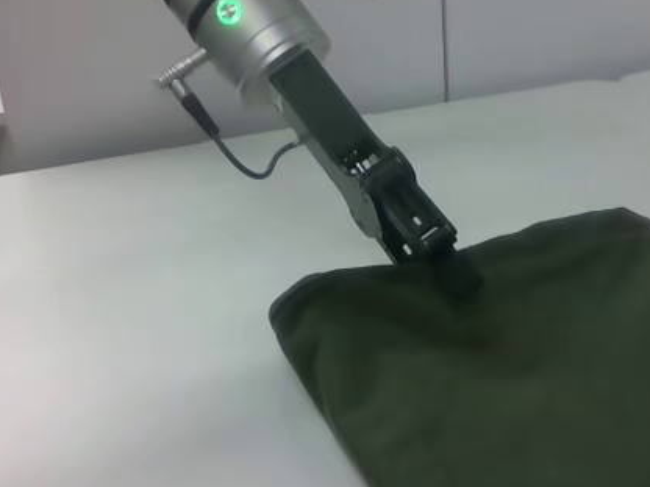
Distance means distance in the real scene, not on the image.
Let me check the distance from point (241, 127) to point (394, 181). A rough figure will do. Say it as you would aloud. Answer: Three hundred ninety-four millimetres
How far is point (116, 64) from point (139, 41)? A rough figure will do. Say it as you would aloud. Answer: Twenty-eight millimetres
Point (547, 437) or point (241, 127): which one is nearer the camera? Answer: Point (547, 437)
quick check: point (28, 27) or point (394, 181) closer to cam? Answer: Point (394, 181)
